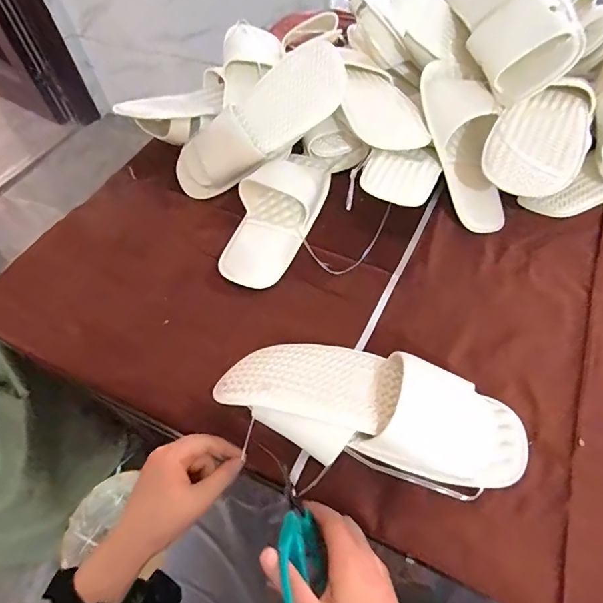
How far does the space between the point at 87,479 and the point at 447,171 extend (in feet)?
2.700

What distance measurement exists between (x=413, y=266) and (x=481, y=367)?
15.9 centimetres

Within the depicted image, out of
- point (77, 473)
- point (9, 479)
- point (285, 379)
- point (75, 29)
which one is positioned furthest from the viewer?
point (75, 29)

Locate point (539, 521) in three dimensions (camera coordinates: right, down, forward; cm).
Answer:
(21.4, 19.8, 37.2)

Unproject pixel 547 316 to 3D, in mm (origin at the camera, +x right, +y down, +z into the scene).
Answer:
(292, 18, 490)

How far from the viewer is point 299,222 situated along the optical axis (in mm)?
597

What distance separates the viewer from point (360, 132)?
1.950 feet

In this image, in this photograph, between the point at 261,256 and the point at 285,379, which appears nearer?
the point at 285,379

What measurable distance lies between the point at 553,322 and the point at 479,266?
109 mm

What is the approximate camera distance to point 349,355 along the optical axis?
0.442m

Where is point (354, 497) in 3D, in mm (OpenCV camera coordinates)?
(49, 183, 385)

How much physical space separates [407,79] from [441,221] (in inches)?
11.26

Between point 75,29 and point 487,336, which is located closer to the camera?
point 487,336

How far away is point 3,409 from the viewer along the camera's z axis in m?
0.611

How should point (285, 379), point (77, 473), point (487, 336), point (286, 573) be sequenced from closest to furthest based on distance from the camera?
point (286, 573)
point (285, 379)
point (487, 336)
point (77, 473)

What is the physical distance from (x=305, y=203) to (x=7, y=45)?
2.257m

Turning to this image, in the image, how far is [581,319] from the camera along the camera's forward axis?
48.5 centimetres

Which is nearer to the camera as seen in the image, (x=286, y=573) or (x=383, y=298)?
(x=286, y=573)

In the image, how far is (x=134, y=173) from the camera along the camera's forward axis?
2.254 ft

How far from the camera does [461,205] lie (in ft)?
1.879

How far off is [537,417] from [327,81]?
0.518 metres

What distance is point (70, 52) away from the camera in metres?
1.978

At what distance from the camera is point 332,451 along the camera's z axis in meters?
0.381
